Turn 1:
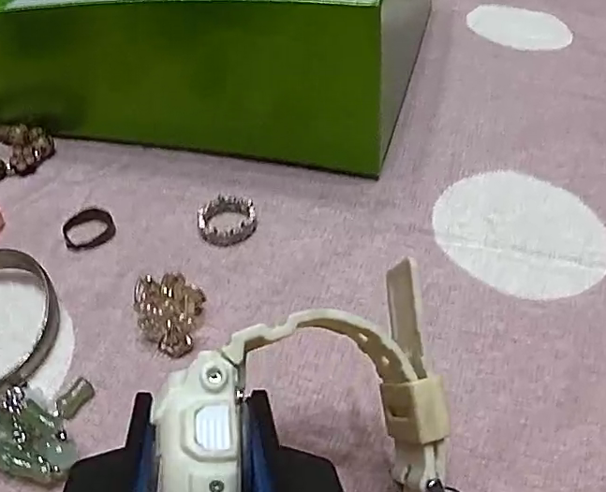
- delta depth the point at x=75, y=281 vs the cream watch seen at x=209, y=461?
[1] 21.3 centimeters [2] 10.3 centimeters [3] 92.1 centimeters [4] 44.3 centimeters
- [2] 10.3 centimeters
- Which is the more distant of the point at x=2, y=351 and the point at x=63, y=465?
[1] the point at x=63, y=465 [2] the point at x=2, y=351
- [2] the point at x=2, y=351
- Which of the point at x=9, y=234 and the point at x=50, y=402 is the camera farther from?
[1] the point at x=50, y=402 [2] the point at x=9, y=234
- [2] the point at x=9, y=234
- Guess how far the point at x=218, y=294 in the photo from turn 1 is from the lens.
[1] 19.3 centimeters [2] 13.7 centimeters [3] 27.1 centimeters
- [1] 19.3 centimeters
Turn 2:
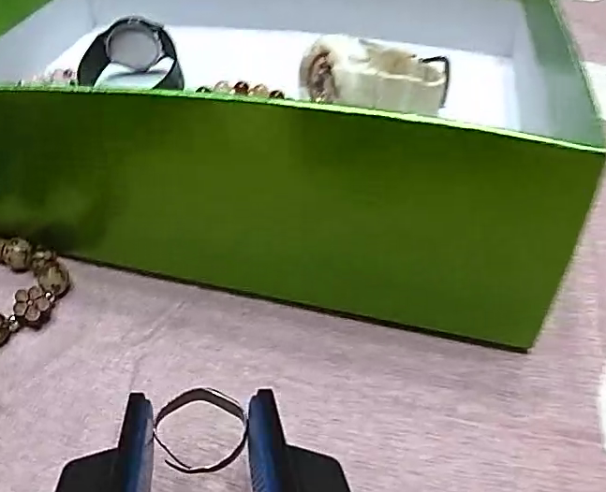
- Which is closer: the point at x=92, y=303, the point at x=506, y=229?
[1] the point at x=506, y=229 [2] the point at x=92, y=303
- [1] the point at x=506, y=229
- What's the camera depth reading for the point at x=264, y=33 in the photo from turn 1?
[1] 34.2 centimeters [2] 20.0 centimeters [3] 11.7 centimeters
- [2] 20.0 centimeters
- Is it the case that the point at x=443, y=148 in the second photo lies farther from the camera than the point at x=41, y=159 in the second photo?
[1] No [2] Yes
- [1] No
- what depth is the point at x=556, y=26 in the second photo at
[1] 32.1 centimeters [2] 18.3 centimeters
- [2] 18.3 centimeters
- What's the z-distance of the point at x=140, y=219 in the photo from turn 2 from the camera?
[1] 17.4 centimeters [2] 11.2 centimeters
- [1] 17.4 centimeters
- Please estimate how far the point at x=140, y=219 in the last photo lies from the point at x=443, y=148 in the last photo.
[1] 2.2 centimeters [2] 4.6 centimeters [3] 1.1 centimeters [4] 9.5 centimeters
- [4] 9.5 centimeters
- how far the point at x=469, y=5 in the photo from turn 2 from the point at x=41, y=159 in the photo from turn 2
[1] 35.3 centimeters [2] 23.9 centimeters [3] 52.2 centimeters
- [2] 23.9 centimeters
